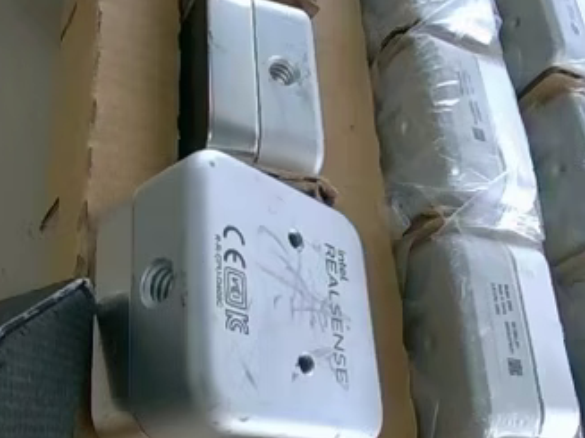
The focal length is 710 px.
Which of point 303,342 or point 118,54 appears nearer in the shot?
point 303,342

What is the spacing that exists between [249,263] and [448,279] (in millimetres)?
48

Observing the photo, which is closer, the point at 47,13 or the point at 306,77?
the point at 306,77

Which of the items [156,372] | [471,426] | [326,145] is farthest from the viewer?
[326,145]

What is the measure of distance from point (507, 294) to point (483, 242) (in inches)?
0.42

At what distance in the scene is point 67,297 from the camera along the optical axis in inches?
3.44

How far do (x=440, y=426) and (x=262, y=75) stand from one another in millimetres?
70

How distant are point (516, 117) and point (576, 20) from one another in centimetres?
5.3

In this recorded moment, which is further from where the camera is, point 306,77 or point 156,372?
point 306,77

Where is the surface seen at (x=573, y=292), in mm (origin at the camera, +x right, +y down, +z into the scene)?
(62, 16, 157)

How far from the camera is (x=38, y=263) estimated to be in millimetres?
144

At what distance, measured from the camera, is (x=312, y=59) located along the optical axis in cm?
13.8

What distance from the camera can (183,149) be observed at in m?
0.128

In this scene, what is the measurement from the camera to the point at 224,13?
0.132 metres

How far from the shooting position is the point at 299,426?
0.095 metres

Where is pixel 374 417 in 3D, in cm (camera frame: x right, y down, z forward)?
(1.3, 3.1, 11.0)

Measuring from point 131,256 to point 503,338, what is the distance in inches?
2.66

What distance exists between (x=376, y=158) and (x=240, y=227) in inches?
2.35

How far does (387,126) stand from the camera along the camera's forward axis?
0.504 ft

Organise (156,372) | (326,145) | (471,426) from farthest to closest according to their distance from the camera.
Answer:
(326,145), (471,426), (156,372)

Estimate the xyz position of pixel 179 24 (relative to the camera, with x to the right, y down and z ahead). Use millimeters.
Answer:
(-23, -39, 142)

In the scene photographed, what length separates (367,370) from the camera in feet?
0.370

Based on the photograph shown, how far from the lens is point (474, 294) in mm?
128
